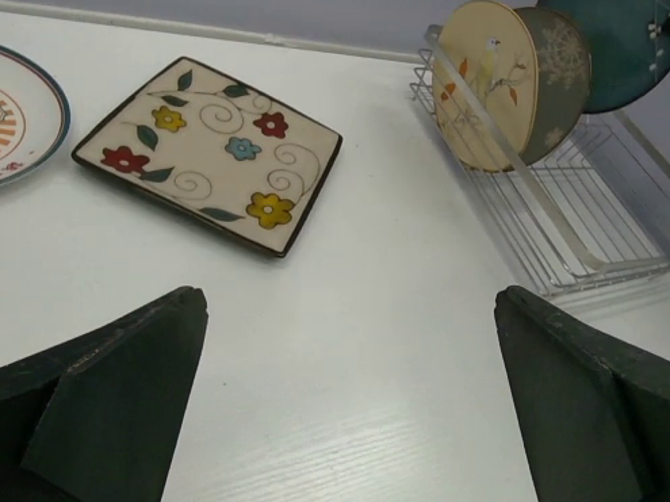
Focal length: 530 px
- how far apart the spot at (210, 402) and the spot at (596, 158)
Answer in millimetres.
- 792 mm.
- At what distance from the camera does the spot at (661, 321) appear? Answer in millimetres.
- 663 mm.
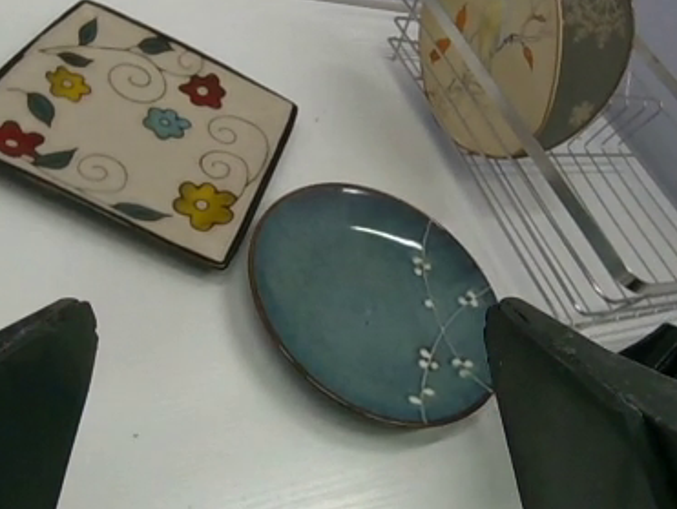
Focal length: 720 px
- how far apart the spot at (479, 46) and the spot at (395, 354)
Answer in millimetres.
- 300 mm.
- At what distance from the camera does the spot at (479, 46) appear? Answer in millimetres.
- 643 mm.
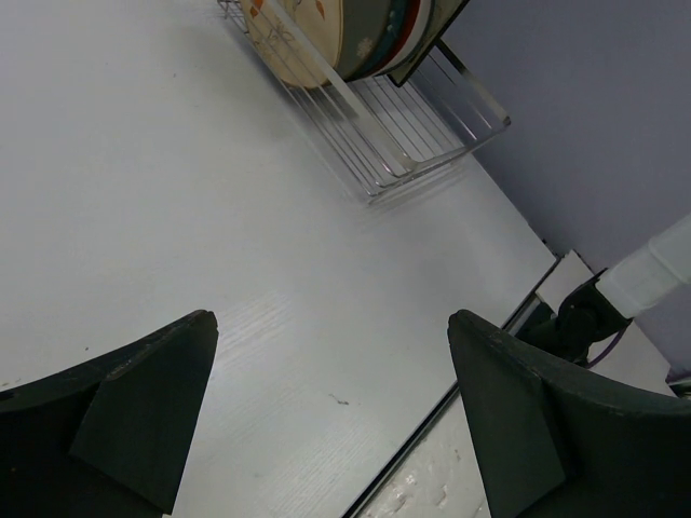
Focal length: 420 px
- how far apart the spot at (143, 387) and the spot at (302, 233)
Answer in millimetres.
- 402 mm.
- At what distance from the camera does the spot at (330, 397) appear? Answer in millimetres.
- 413 mm.
